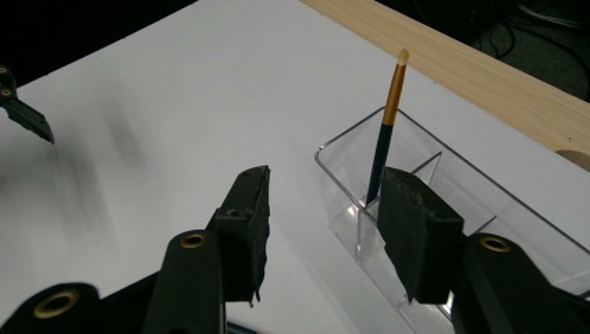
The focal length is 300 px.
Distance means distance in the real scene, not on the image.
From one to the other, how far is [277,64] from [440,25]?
3.886ft

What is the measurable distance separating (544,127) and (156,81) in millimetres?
461

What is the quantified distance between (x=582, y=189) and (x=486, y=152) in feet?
0.236

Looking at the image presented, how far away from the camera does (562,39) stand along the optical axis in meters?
1.223

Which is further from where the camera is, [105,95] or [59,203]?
[105,95]

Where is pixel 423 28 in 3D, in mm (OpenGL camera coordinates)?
(178, 191, -415)

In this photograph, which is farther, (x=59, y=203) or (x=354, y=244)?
(x=59, y=203)

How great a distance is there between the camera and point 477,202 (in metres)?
0.166

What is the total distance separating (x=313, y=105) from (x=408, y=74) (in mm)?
114

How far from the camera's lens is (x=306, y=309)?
0.224m

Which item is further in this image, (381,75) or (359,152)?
(381,75)

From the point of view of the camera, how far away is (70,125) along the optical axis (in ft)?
1.287

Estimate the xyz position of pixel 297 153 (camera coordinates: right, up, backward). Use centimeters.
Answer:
(0.2, 1.3, -30.5)

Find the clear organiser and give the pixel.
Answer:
(468,201)

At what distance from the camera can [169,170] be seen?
12.69 inches

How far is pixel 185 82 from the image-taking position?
40.1 cm

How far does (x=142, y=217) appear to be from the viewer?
11.60 inches

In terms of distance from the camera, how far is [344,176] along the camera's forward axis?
0.694ft
